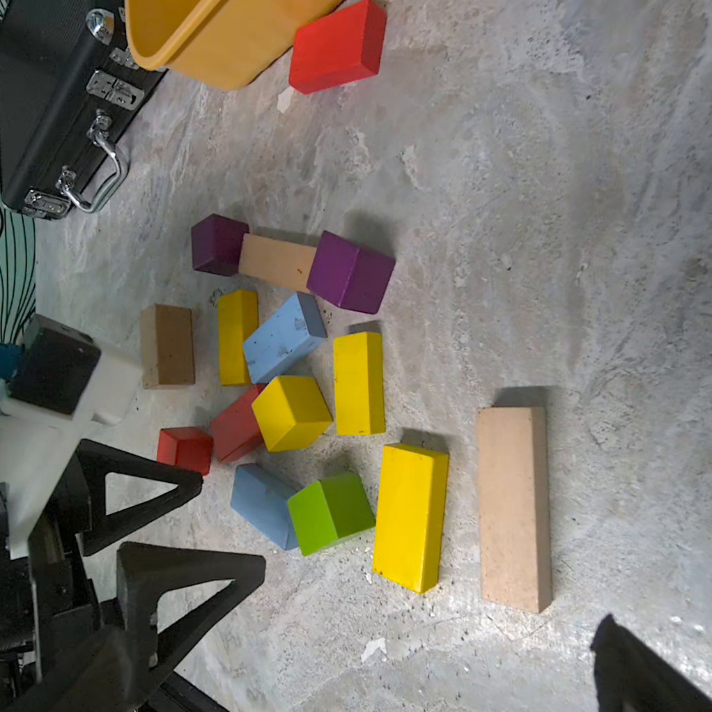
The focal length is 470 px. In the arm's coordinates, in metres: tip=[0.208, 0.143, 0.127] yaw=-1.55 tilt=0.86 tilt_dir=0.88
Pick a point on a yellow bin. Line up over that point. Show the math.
Yellow bin: at (223, 33)
Going straight down, the gripper lands at: (552, 539)
Offset right in the image ~ -0.169 m
Offset up in the image ~ 0.255 m
Image right, in the arm's axes = (cos(yaw), sin(yaw)) = (cos(-1.55), sin(-1.55)) = (0.021, -1.000)
Image up, in the arm's axes = (-sin(yaw), cos(yaw)) = (1.000, 0.021)
Move = offset right * image right + offset up * image up = -0.169 * (0.021, -1.000) + 0.255 * (1.000, 0.021) = (0.251, 0.174) m
Target = tip + move = (0.208, 0.143) + (0.251, 0.174) = (0.459, 0.317) m
Length of the move = sqrt(0.251**2 + 0.174**2) = 0.305 m
Lined up before moving (within 0.02 m)? 0.305 >= 0.02, so no
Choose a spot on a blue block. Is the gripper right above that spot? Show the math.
Blue block: at (292, 331)
Going straight down, the gripper lands at: (552, 539)
Offset right in the image ~ -0.143 m
Offset up in the image ~ 0.090 m
Image right, in the arm's axes = (cos(yaw), sin(yaw)) = (cos(-1.55), sin(-1.55)) = (0.021, -1.000)
Image up, in the arm's axes = (-sin(yaw), cos(yaw)) = (1.000, 0.021)
Move = offset right * image right + offset up * image up = -0.143 * (0.021, -1.000) + 0.090 * (1.000, 0.021) = (0.087, 0.145) m
Target = tip + move = (0.208, 0.143) + (0.087, 0.145) = (0.295, 0.288) m
Length of the move = sqrt(0.087**2 + 0.145**2) = 0.169 m
Lined up (within 0.02 m)? 0.169 >= 0.02, so no
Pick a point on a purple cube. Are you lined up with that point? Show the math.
Purple cube: at (353, 271)
Going straight down, the gripper lands at: (552, 539)
Offset right in the image ~ -0.085 m
Offset up in the image ~ 0.111 m
Image right, in the arm's axes = (cos(yaw), sin(yaw)) = (cos(-1.55), sin(-1.55)) = (0.021, -1.000)
Image up, in the arm's axes = (-sin(yaw), cos(yaw)) = (1.000, 0.021)
Move = offset right * image right + offset up * image up = -0.085 * (0.021, -1.000) + 0.111 * (1.000, 0.021) = (0.109, 0.087) m
Target = tip + move = (0.208, 0.143) + (0.109, 0.087) = (0.317, 0.230) m
Length of the move = sqrt(0.109**2 + 0.087**2) = 0.139 m
Lined up (within 0.02 m)? 0.139 >= 0.02, so no
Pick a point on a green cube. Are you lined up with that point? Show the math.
Green cube: at (330, 508)
Going straight down, the gripper lands at: (552, 539)
Offset right in the image ~ -0.101 m
Offset up in the image ~ 0.000 m
Image right, in the arm's axes = (cos(yaw), sin(yaw)) = (cos(-1.55), sin(-1.55)) = (0.021, -1.000)
Image up, in the arm's axes = (-sin(yaw), cos(yaw)) = (1.000, 0.021)
Move = offset right * image right + offset up * image up = -0.101 * (0.021, -1.000) + 0.000 * (1.000, 0.021) = (-0.002, 0.101) m
Target = tip + move = (0.208, 0.143) + (-0.002, 0.101) = (0.206, 0.244) m
Length of the move = sqrt((-0.002)**2 + 0.101**2) = 0.101 m
Lined up (within 0.02 m)? 0.101 >= 0.02, so no
